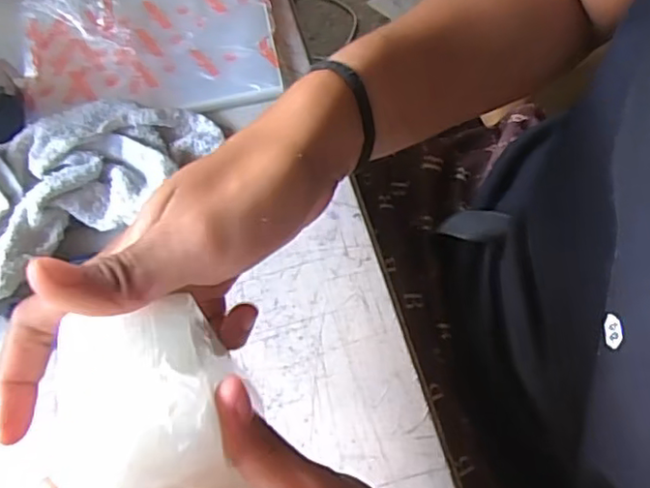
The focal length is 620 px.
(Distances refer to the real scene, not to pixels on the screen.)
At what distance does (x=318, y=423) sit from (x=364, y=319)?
0.216ft

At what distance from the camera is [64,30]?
0.46 metres

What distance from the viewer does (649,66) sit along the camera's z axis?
0.27m

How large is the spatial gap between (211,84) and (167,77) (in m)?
0.03

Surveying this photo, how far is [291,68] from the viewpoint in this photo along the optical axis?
0.45 m

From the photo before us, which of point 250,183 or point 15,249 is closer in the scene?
point 250,183

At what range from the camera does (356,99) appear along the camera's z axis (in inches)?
10.15

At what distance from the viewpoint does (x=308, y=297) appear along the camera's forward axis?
0.39 m

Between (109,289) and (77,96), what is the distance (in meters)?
0.28

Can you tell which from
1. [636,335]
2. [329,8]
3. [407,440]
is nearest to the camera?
[636,335]

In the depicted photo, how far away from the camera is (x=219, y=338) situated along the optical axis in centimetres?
28.1

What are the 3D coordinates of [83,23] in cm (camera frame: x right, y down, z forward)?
(-17.6, -16.1, 45.4)

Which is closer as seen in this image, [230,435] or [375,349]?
[230,435]

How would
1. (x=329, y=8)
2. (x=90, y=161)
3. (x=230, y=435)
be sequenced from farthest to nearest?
(x=329, y=8) > (x=90, y=161) > (x=230, y=435)

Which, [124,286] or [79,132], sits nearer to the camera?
[124,286]

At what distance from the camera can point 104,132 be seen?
41.5cm

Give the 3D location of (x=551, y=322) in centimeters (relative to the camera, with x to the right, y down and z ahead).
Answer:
(13.1, 4.5, 35.5)

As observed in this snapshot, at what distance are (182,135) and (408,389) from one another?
0.23 meters

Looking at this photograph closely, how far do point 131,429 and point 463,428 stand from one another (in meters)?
0.30

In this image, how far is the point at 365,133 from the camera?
271mm

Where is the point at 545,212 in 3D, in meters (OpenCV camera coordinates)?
(0.134, -0.019, 0.372)

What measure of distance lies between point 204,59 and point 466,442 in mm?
329

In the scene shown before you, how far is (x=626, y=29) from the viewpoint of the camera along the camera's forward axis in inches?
11.97
